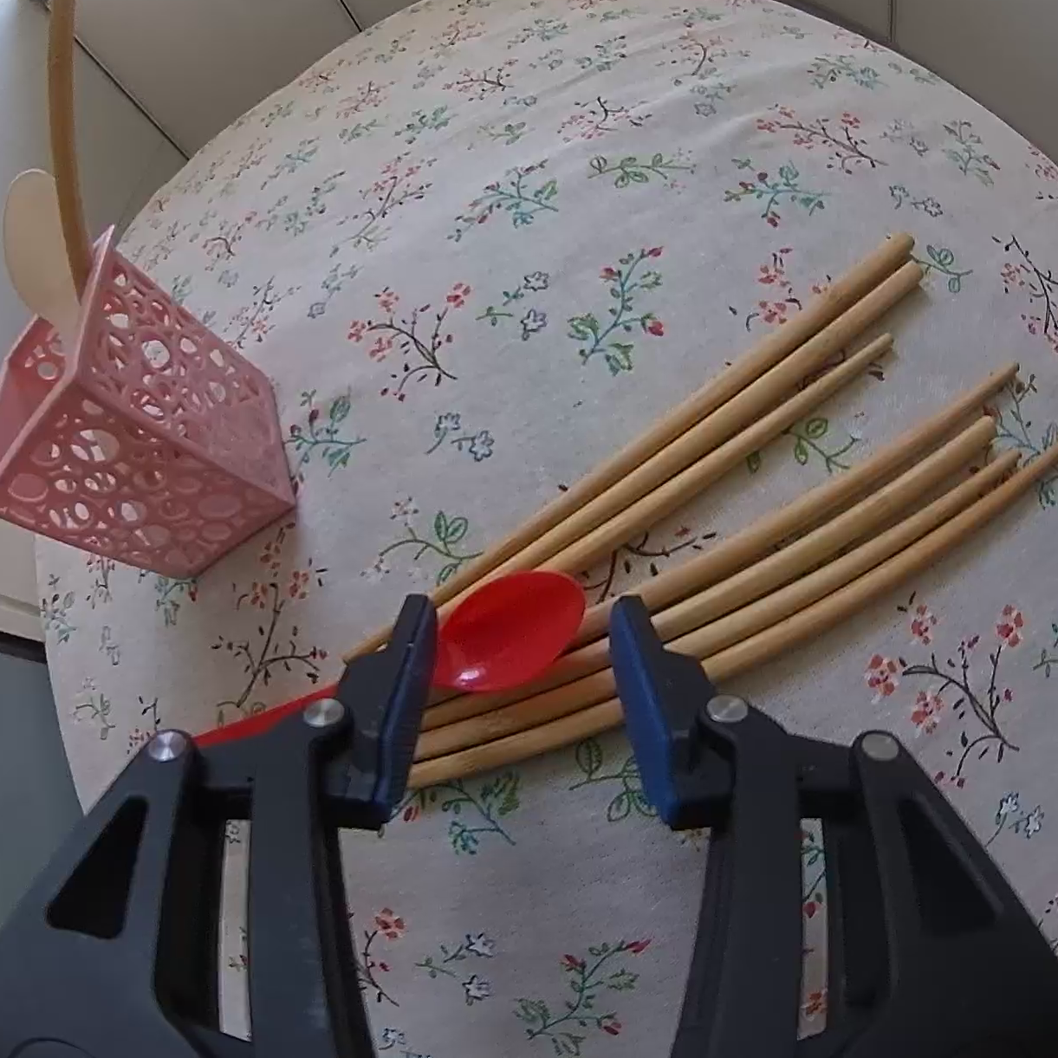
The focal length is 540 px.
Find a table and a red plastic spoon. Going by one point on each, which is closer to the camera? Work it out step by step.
Table: at (632, 149), depth ≈ 19.6 cm
Red plastic spoon: at (515, 643), depth ≈ 12.5 cm
Depths: 12.5 < 19.6
Answer: red plastic spoon
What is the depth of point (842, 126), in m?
0.168
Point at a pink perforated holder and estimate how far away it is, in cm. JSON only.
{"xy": [138, 461], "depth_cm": 12.5}
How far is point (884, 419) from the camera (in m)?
0.129
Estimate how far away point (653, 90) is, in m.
0.217
